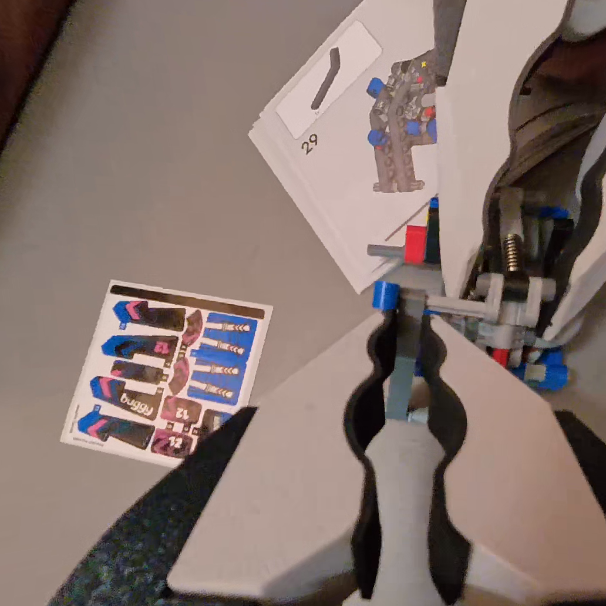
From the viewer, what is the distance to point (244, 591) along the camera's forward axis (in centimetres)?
6.2

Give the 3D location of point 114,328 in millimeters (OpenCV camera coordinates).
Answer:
(-85, 15, 249)

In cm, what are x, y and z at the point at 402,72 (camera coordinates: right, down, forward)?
(4.7, -10.0, 22.2)

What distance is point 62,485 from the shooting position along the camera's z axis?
0.759ft

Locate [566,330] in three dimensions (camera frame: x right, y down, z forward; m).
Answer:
(0.092, 0.009, 0.149)

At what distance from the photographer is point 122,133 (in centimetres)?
28.5

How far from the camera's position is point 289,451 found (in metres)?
0.09

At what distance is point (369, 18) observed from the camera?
23.7 cm

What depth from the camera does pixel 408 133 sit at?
0.706 ft

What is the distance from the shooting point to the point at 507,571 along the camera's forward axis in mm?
57

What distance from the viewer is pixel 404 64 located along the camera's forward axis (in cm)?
22.2

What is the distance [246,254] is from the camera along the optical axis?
238 millimetres
